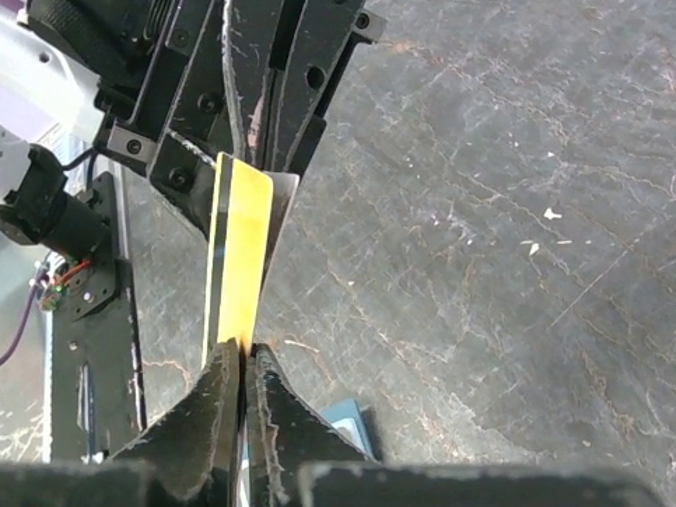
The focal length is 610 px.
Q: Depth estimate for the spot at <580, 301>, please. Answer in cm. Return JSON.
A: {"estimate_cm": 36.8}
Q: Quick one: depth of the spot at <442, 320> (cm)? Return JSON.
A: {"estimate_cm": 40.5}
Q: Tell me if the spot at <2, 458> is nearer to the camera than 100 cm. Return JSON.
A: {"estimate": true}
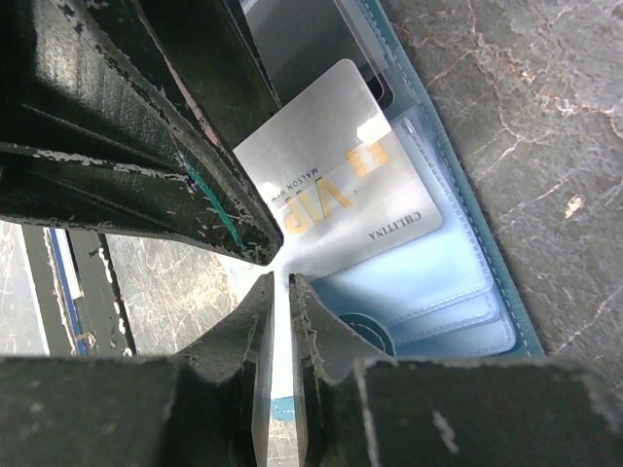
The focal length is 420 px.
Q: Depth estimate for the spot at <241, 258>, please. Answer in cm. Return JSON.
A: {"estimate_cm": 12.3}
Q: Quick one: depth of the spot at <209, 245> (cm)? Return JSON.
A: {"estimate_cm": 11.9}
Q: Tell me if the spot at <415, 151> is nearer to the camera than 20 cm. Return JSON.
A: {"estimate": true}
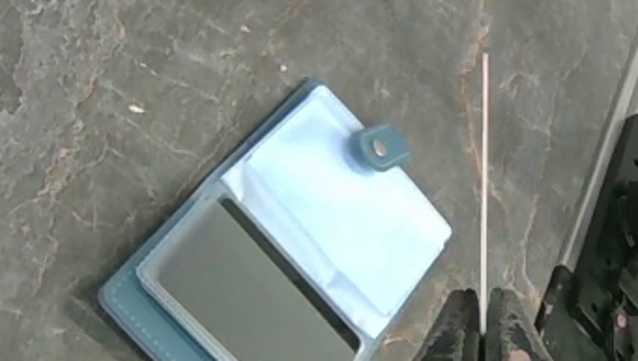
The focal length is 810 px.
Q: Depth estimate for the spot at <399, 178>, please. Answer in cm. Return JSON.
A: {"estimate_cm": 38.3}
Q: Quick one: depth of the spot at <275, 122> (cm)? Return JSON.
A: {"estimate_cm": 36.5}
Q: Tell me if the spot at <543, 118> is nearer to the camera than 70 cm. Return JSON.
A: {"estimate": true}
